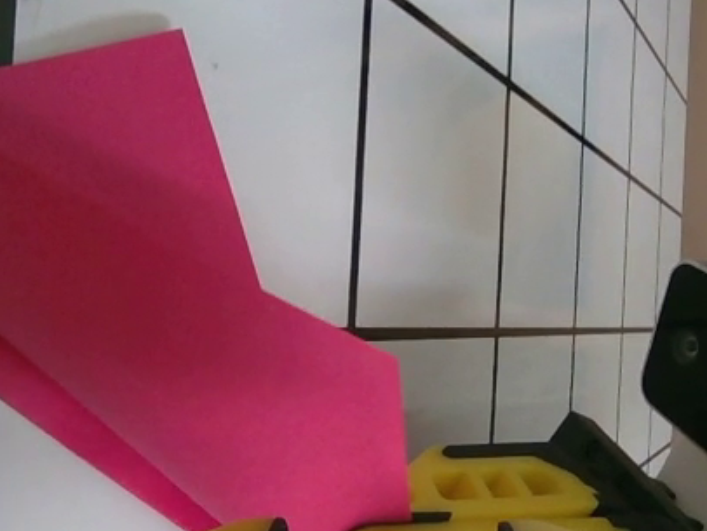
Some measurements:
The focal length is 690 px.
foreground pick, the spot at pixel x=676, y=232 vs the spot at pixel x=96, y=528: the spot at pixel x=96, y=528
the spot at pixel x=645, y=376 ↔ the spot at pixel x=96, y=528 distance: 138 mm
the spot at pixel x=655, y=0 → the spot at pixel x=354, y=221 length: 412 mm
camera range to the spot at pixel x=354, y=221: 192 mm
the spot at pixel x=655, y=336 or the spot at pixel x=655, y=0 farther away: the spot at pixel x=655, y=0
the spot at pixel x=533, y=168 vs the spot at pixel x=645, y=376 nearer: the spot at pixel x=645, y=376
d(the spot at pixel x=533, y=168, the spot at pixel x=676, y=232): 340 mm
